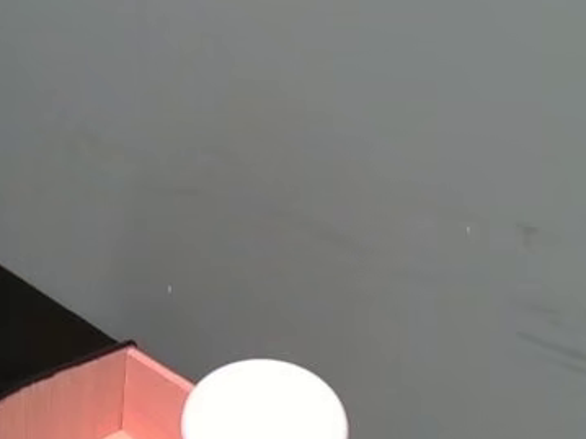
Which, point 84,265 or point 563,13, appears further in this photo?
point 84,265

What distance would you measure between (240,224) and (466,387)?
0.202 m

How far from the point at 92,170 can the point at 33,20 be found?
155mm

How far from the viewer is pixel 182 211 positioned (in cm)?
53.5

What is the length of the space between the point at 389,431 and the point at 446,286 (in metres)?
0.118

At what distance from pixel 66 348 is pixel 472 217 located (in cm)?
39.1

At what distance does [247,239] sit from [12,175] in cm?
33.7

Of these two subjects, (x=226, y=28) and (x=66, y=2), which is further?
(x=66, y=2)

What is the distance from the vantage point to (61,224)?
64.4 centimetres

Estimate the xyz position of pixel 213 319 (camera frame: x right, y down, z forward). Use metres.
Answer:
(-0.068, 0.084, 0.534)

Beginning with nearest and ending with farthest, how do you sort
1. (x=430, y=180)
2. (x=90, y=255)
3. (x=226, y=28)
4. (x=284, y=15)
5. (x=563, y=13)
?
(x=563, y=13) → (x=430, y=180) → (x=284, y=15) → (x=226, y=28) → (x=90, y=255)

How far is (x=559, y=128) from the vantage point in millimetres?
354

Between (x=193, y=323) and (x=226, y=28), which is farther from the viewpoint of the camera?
(x=193, y=323)

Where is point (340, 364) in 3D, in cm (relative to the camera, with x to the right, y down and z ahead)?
(3.4, 10.5, 46.3)

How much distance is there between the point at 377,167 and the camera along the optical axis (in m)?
0.420

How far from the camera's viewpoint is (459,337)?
40.5cm

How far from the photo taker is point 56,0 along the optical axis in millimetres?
583

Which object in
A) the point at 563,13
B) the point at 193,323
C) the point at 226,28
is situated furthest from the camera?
the point at 193,323

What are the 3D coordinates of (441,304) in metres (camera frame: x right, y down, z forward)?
(0.092, 0.054, 0.408)

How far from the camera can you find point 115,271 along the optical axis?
1.986 feet

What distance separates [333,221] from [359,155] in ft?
0.160

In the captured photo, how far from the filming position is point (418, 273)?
41.5cm

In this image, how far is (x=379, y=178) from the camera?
0.420 m
